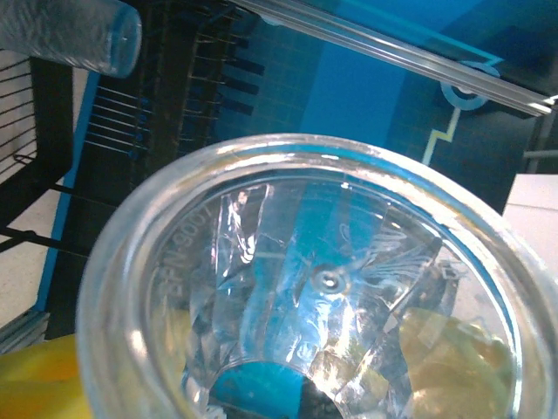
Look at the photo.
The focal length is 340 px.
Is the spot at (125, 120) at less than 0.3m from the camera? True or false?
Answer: False.
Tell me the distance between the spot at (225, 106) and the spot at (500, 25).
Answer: 0.51m.
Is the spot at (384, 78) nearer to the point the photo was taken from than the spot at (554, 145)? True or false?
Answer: True.
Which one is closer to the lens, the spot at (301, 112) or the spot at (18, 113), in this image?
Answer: The spot at (18, 113).
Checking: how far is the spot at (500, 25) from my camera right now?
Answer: 0.57m.
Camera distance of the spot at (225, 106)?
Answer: 0.70m.
